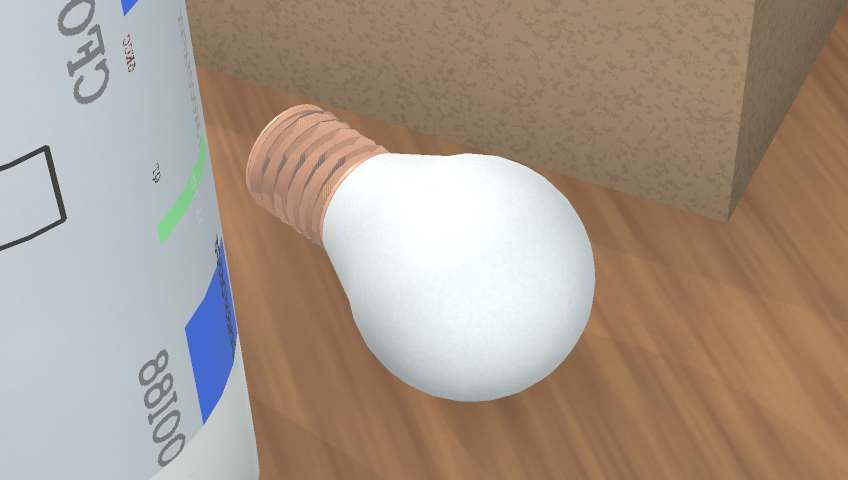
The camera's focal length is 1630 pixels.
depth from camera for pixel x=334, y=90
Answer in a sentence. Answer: The image puts pixel x=334, y=90 at a depth of 0.408 m.
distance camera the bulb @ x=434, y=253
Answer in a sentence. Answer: The range from the camera to the bulb @ x=434, y=253 is 0.307 m.
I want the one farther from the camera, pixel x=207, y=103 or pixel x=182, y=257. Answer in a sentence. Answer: Of the pair pixel x=207, y=103 and pixel x=182, y=257, the one farther out is pixel x=207, y=103.
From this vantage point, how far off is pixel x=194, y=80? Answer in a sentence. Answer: Looking through the camera, pixel x=194, y=80 is about 0.259 m away.
